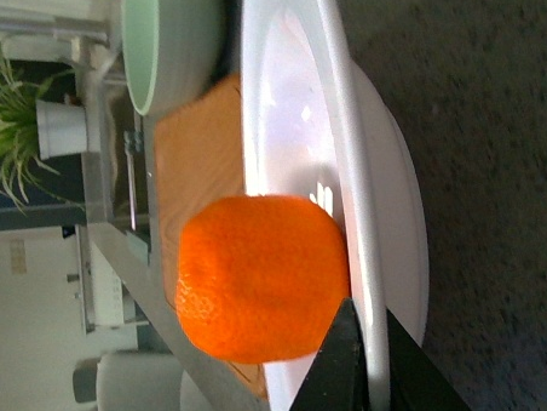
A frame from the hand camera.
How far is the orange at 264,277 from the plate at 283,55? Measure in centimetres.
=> 9.5
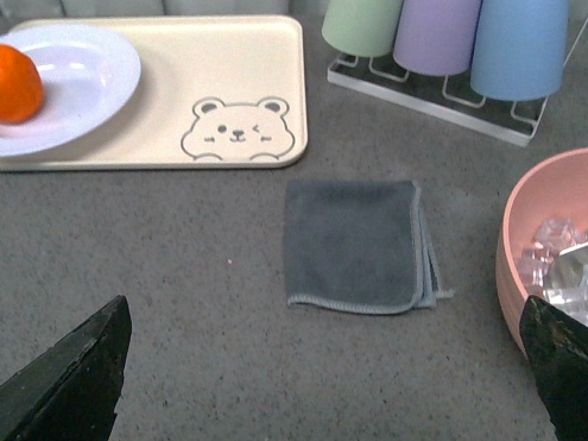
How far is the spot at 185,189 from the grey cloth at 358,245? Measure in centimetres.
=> 17.5
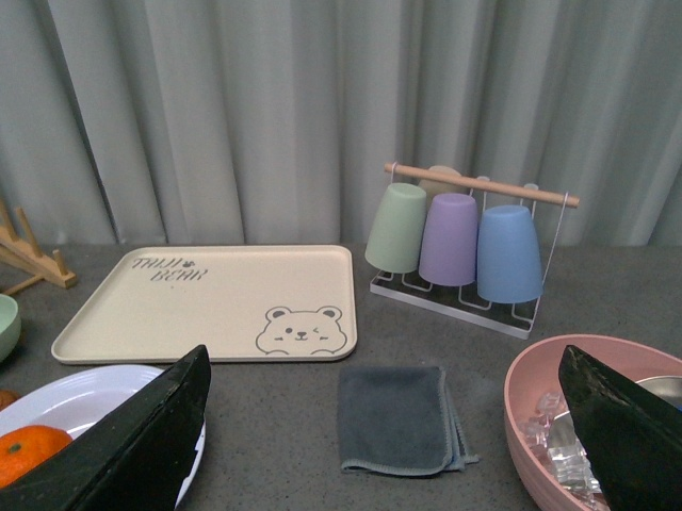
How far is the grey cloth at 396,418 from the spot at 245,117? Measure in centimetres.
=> 49.4
